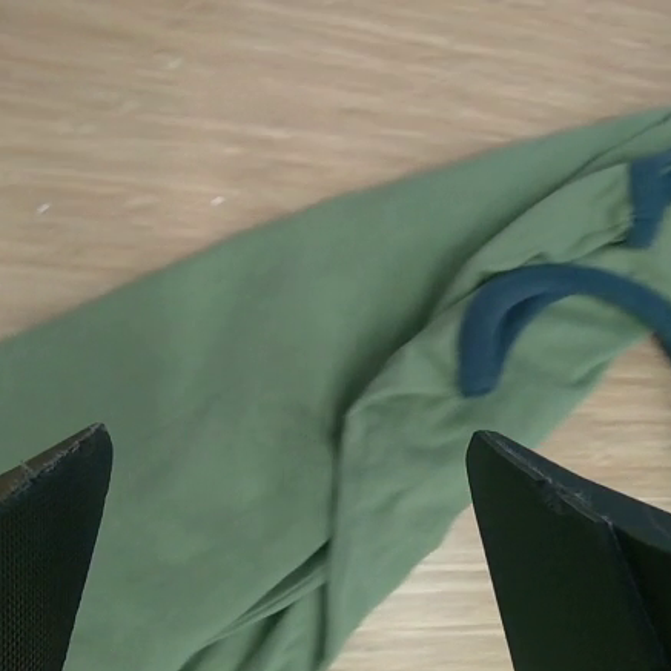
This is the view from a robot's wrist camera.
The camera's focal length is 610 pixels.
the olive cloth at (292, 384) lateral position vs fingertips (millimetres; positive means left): 4
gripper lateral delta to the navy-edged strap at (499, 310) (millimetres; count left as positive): -94
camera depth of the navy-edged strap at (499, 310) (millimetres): 282
